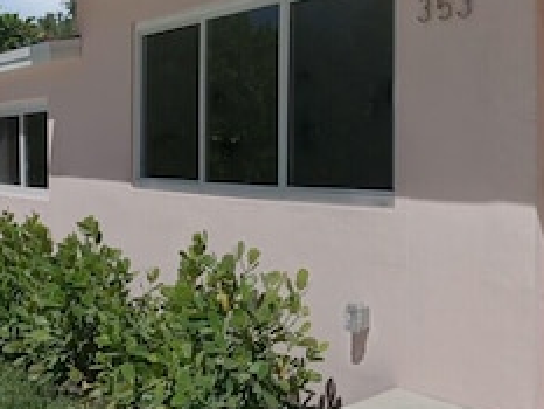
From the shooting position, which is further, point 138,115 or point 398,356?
point 138,115

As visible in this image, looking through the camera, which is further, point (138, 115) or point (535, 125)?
point (138, 115)

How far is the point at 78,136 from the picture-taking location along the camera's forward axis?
8.51 meters

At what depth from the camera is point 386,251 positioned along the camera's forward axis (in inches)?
186

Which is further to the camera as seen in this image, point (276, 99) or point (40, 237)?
point (40, 237)

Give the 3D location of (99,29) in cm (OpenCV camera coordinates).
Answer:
(-173, -183, 809)

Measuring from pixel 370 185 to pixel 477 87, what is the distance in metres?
1.19

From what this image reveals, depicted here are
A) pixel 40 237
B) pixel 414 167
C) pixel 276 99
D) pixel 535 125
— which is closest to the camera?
pixel 535 125

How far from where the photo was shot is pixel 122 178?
7.72 m

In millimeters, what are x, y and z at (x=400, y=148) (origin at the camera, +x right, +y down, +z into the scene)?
(780, -337, 4512)

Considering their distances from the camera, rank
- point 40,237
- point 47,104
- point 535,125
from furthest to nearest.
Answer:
point 47,104
point 40,237
point 535,125

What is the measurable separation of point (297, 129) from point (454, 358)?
2.05m

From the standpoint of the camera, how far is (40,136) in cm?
997

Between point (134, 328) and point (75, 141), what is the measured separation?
11.4 feet

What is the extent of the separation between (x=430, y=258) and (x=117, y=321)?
2.47m

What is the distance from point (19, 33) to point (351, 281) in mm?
9661

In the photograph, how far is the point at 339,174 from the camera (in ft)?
17.0

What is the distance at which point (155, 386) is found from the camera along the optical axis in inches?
189

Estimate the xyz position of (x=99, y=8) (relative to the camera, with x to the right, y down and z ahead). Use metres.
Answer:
(-1.74, -2.05, 8.08)

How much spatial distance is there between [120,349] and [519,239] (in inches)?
120

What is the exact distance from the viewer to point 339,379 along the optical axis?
5171mm

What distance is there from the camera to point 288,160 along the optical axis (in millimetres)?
5605

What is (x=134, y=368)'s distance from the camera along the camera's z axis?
5218 millimetres
